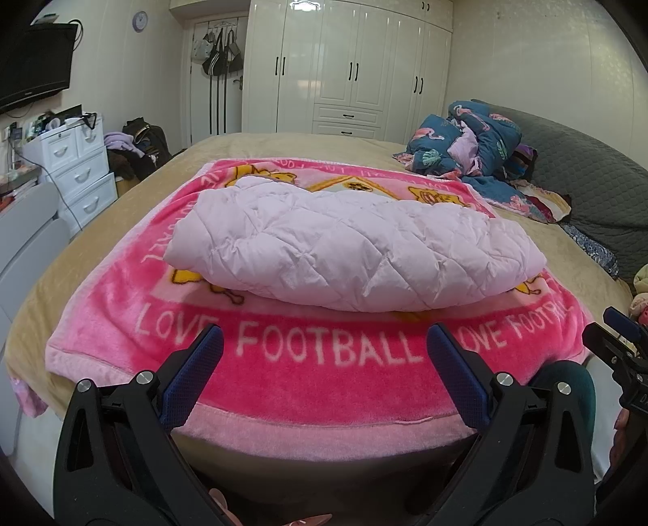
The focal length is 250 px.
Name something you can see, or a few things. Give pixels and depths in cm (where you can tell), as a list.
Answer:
- pink fleece blanket [324, 389]: 24.4 cm
- crumpled teal flamingo quilt [478, 142]: 106.0 cm
- folded pale pink quilted jacket [348, 247]: 28.7 cm
- grey padded headboard [583, 174]
- bed [81, 251]

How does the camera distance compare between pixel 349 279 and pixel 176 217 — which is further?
pixel 176 217

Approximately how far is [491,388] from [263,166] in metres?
0.856

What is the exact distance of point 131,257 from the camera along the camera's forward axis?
35.8cm

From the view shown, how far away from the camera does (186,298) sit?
31.5cm

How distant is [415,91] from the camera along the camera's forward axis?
2361 millimetres

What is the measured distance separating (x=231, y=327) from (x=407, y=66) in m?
3.181

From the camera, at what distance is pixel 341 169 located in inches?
34.98

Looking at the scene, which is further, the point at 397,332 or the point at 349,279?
the point at 397,332

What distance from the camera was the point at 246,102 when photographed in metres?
2.264

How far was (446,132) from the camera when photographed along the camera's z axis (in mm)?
1106

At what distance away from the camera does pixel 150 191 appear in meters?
0.649

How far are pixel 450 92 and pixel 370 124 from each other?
115.7 centimetres

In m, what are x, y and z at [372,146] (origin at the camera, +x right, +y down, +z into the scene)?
(0.338, -0.769, 1.580)

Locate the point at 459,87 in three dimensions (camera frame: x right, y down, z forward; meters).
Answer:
(1.596, -2.013, 2.107)

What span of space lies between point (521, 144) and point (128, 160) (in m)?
2.672

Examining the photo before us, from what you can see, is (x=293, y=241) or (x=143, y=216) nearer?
(x=293, y=241)

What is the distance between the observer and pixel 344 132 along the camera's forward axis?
2628 millimetres
